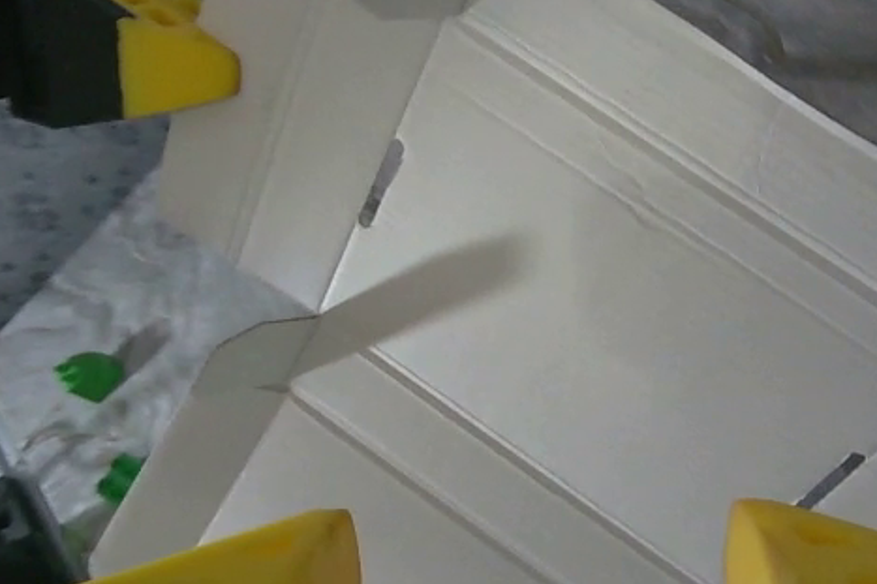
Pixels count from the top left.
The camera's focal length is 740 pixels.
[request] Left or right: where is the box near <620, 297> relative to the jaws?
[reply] Right
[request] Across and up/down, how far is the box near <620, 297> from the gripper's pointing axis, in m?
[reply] Right 0.030m, down 0.051m
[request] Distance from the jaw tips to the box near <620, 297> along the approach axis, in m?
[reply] 0.161m
